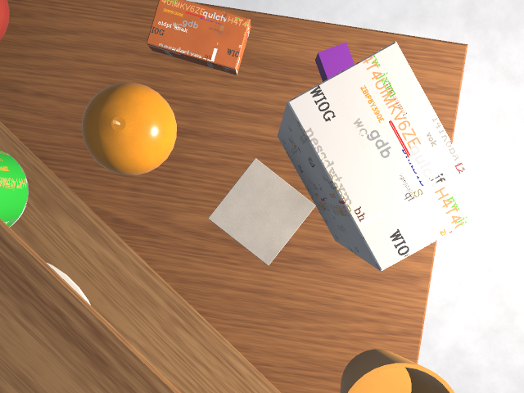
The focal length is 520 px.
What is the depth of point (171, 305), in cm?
43.7
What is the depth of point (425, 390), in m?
0.41
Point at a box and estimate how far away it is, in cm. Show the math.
Position in the image: (199, 34)
Edges: (153, 21), (244, 47)
Size in the image = sqrt((244 - 153)**2 + (47 - 21)**2) = 95 px
Real size ~ 7.6 cm
Distance from the camera = focal length * real size / size in the image = 520 * 7.6 / 95 = 41.6 cm
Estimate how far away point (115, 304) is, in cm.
43.7
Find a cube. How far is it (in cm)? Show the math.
Position in the image: (261, 211)
Edges: (231, 188), (292, 235)
Size in the image = sqrt((292 - 231)**2 + (235 - 188)**2) = 77 px
Real size ~ 5.8 cm
Distance from the camera = focal length * real size / size in the image = 520 * 5.8 / 77 = 39.2 cm
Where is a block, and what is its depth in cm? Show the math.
Position in the image: (333, 60)
Edges: (317, 68), (350, 55)
Size in the image = sqrt((350 - 317)**2 + (68 - 55)**2) = 35 px
Real size ~ 2.9 cm
Distance from the camera = focal length * real size / size in the image = 520 * 2.9 / 35 = 43.1 cm
